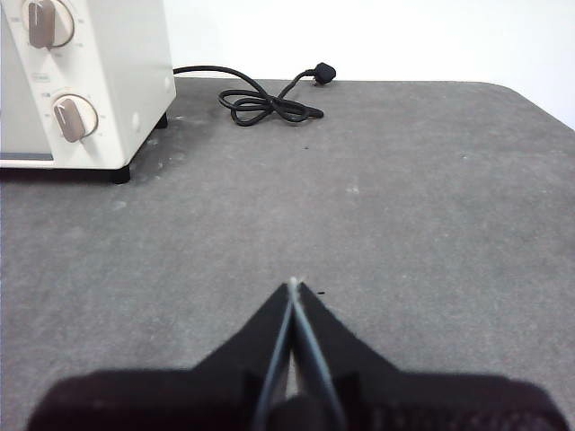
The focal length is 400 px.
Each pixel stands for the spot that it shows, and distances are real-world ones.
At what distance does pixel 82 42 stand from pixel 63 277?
17.9 cm

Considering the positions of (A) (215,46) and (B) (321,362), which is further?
(A) (215,46)

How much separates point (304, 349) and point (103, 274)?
24.4cm

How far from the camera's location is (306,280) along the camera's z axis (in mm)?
302

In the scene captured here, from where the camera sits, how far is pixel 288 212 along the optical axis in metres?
0.376

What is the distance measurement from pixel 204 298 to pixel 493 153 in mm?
394

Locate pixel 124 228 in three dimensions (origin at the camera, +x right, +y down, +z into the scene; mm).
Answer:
(-145, 12, 346)

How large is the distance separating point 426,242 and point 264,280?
0.144m

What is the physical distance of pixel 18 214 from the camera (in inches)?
14.09

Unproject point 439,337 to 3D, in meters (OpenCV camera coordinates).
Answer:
(0.094, 0.080, 0.264)

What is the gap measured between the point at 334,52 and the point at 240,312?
22.25 inches

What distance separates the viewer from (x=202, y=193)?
0.397 m

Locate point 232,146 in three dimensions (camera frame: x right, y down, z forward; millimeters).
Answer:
(-75, -82, 489)

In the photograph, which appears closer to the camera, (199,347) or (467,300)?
(199,347)

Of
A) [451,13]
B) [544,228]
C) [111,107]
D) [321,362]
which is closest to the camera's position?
[321,362]

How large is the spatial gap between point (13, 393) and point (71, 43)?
0.247m

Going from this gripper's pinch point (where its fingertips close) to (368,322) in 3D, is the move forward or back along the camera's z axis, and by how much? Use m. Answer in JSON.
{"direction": "forward", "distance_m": 0.137}

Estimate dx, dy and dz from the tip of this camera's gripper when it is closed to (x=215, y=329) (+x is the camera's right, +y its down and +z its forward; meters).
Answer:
(-0.051, 0.048, 0.129)

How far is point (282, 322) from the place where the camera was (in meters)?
0.099

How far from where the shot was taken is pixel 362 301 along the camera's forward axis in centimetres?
28.7

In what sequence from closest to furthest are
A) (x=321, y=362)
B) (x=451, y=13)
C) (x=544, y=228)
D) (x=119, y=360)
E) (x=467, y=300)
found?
(x=321, y=362) < (x=119, y=360) < (x=467, y=300) < (x=544, y=228) < (x=451, y=13)

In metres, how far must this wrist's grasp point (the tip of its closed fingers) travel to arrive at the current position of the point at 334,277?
0.176

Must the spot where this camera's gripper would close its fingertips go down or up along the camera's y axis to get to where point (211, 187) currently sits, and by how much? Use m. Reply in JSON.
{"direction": "up", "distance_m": 0.053}

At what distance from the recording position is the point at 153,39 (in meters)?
0.441

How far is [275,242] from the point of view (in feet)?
1.109

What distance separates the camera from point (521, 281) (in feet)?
1.018

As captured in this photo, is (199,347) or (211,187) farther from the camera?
(211,187)
